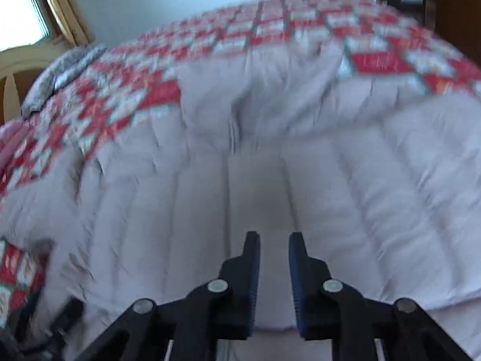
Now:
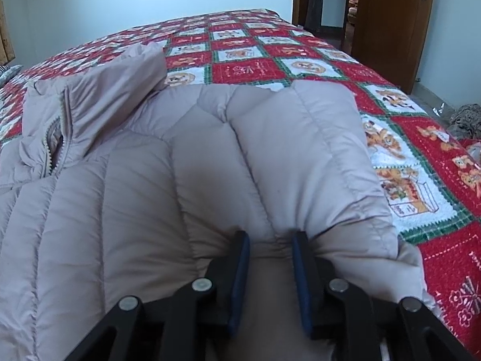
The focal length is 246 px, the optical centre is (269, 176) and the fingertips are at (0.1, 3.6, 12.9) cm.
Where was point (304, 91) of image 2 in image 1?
[462, 107]
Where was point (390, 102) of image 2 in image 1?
out of view
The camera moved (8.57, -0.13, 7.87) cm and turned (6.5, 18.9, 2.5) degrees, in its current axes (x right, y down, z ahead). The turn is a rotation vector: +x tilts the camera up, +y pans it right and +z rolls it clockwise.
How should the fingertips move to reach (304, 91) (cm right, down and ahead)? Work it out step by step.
Match in image 1: (462, 107)
Lens distortion: too large to triangulate
Depth by eye ≈ 14.8 cm
Right of the camera ≈ 2.2 cm
Down from the camera ≈ -5.4 cm
From the fingertips = (right, down, depth) − fingertips = (2.2, -5.4, 14.8) − (0.1, 3.6, 12.9) = (2.1, -9.0, 1.9) cm
If I closed now, would that point be between the fingertips? no
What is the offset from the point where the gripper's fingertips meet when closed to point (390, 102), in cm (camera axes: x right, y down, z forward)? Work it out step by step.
Match in image 1: out of view, so can't triangulate
Depth by eye ≈ 27.7 cm
Right of the camera ≈ 15.6 cm
Down from the camera ≈ -9.5 cm
From the fingertips = (right, down, depth) − fingertips = (15.6, -9.5, 27.7) − (0.1, 3.6, 12.9) = (15.5, -13.1, 14.8) cm
If I closed now, would that point be between the fingertips? no
